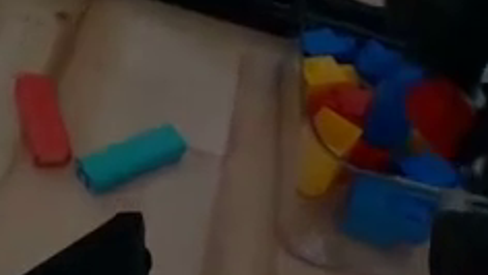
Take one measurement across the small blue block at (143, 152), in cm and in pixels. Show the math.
Physical size ≈ 7.6 cm
Endpoints: (81, 179), (180, 137)
Size in the image = √((180 - 81)² + (179 - 137)²) = 108 px
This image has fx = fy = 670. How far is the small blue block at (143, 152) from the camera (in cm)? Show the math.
Distance = focal length × physical size / size in the image = 670 × 7.6 / 108 = 47.1 cm
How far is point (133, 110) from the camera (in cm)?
50.0
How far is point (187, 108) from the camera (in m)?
0.516
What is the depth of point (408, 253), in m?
0.475
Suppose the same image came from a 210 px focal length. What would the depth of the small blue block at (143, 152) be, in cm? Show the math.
Distance = focal length × physical size / size in the image = 210 × 7.6 / 108 = 14.8 cm
